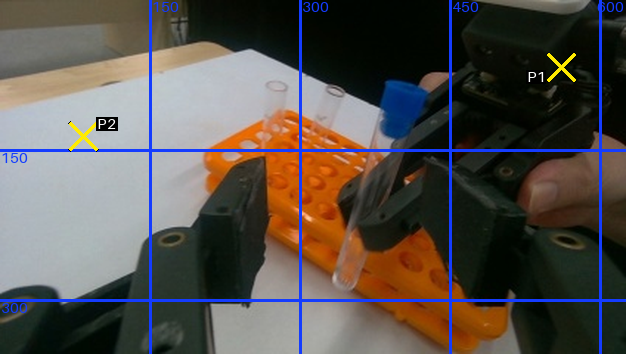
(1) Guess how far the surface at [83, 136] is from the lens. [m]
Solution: 0.308 metres.
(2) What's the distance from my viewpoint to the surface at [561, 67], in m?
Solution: 0.141 metres.
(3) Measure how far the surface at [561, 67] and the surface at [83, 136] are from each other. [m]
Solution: 0.372 metres.
